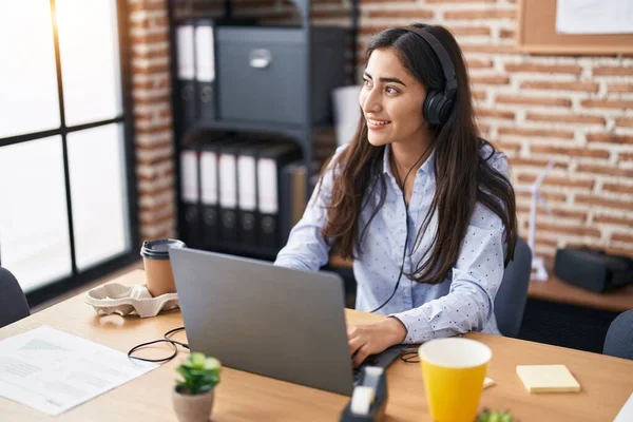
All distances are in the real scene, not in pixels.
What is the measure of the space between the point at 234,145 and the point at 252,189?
24 cm

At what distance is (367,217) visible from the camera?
192 centimetres

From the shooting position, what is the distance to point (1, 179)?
8.99ft

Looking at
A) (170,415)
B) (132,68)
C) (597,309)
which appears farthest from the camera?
(132,68)

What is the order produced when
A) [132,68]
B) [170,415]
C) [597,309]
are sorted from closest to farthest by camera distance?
[170,415] < [597,309] < [132,68]

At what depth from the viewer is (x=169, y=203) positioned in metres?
3.43

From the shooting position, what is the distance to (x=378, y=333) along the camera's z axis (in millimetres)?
1415

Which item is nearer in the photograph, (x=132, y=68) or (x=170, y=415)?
(x=170, y=415)

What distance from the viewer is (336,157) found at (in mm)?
1988

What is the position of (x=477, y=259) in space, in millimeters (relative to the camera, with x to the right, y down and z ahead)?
(351, 105, 1654)

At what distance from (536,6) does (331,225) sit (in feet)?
5.15

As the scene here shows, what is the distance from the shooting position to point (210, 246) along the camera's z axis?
3451 mm

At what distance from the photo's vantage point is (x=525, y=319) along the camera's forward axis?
2.94m

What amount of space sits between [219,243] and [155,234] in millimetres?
287

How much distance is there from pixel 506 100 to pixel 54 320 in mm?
2139

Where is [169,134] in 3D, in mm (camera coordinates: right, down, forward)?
(-657, -342, 3383)

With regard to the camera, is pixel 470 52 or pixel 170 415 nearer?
pixel 170 415

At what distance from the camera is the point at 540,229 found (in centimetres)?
319

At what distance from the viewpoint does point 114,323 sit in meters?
1.58

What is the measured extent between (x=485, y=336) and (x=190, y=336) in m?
0.59

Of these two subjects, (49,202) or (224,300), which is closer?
(224,300)

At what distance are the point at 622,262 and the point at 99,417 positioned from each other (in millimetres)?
2157

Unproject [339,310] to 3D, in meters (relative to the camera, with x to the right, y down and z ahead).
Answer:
(0.04, 0.16, 1.18)
